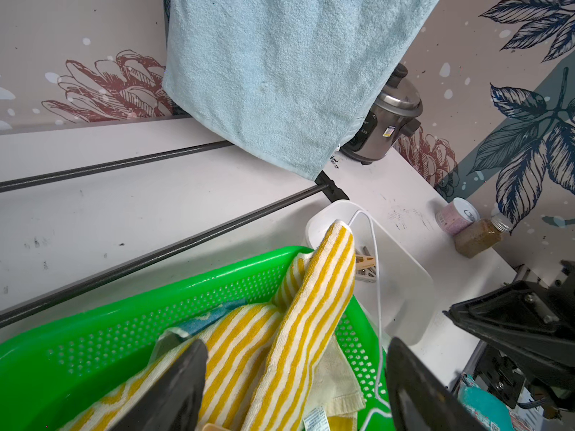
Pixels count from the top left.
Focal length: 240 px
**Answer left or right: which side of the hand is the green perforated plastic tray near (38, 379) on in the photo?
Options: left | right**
left

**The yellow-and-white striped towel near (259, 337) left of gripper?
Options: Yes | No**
Yes

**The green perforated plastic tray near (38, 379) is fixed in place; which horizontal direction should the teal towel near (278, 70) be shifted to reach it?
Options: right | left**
left

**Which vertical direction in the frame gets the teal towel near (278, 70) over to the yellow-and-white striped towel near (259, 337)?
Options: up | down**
down

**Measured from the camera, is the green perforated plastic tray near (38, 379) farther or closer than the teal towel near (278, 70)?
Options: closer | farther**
closer

